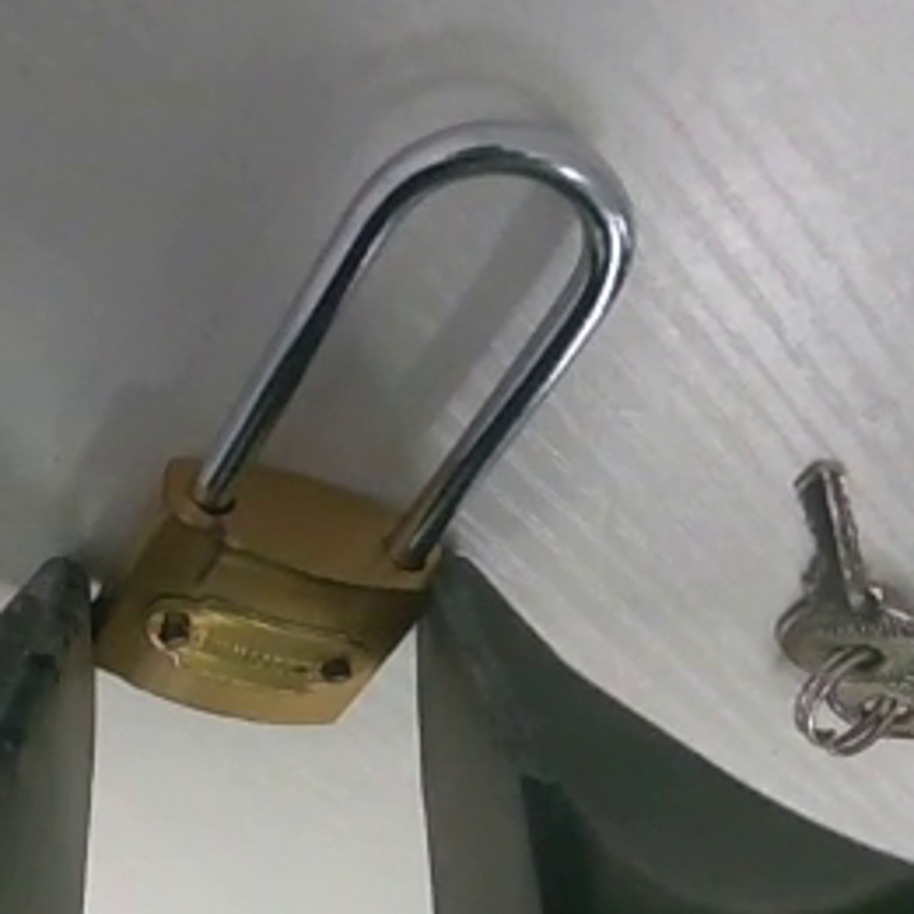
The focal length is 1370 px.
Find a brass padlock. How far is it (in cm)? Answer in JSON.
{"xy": [267, 590], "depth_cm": 13.7}
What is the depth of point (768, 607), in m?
0.152
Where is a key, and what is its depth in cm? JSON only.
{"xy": [845, 611], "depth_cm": 14.9}
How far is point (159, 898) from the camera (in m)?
0.199
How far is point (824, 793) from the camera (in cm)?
17.9
